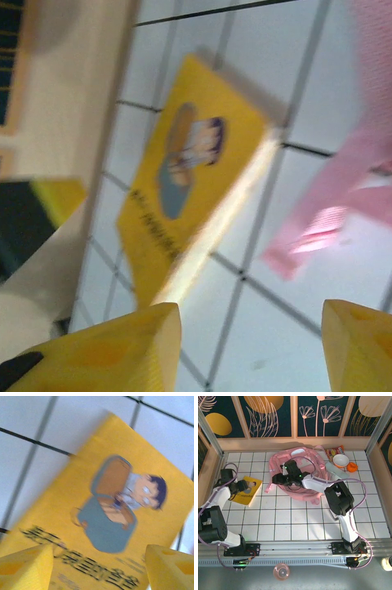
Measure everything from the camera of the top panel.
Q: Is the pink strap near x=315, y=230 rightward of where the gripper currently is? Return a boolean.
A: true
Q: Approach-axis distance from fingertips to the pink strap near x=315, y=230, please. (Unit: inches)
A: roughly 3.9 inches
